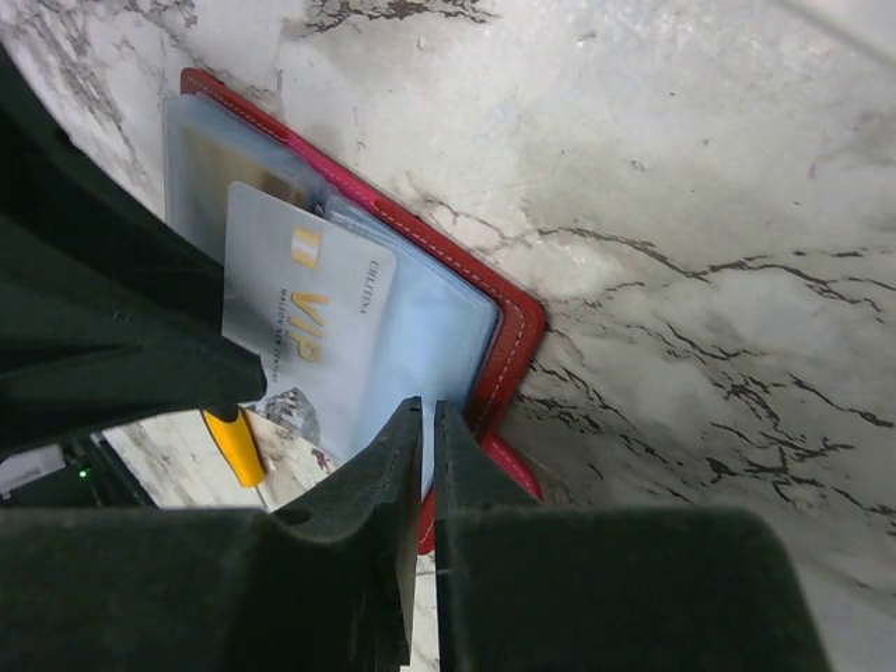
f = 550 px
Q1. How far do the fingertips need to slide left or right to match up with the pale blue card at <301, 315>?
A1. Left by 4.0 centimeters

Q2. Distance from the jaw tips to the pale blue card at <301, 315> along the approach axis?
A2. About 3.4 centimeters

